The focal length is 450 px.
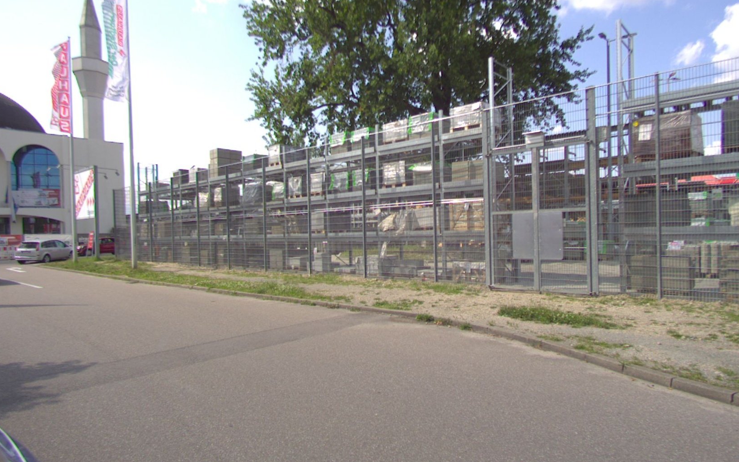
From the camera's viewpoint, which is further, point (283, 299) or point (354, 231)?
point (354, 231)

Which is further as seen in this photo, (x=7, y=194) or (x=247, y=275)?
(x=7, y=194)

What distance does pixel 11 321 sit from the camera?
827 cm

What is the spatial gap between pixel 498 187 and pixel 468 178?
115cm

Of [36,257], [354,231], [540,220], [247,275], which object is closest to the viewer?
[540,220]

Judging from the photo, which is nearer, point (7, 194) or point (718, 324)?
point (718, 324)

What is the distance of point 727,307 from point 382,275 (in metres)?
7.80

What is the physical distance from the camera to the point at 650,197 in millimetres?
8537

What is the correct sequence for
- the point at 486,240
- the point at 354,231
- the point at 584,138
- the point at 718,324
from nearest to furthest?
the point at 718,324 < the point at 584,138 < the point at 486,240 < the point at 354,231

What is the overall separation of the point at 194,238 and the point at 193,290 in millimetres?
7963

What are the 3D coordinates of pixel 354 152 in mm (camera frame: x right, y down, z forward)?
(-442, -2353, 13957)

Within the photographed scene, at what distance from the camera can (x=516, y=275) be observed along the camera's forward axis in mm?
11844

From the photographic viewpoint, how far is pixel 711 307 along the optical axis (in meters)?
7.20

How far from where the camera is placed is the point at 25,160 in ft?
150

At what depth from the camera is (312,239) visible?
14700 mm

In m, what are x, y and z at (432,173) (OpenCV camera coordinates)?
(1.72, -1.55, 12.33)

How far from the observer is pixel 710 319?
20.9 feet

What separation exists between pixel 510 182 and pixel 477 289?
3.25 m

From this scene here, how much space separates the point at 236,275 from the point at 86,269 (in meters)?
9.70

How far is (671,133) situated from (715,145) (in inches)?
31.3

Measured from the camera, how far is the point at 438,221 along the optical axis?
11842 mm

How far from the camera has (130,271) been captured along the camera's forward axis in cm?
1832

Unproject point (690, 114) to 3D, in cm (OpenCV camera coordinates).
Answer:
(600, -213, 829)
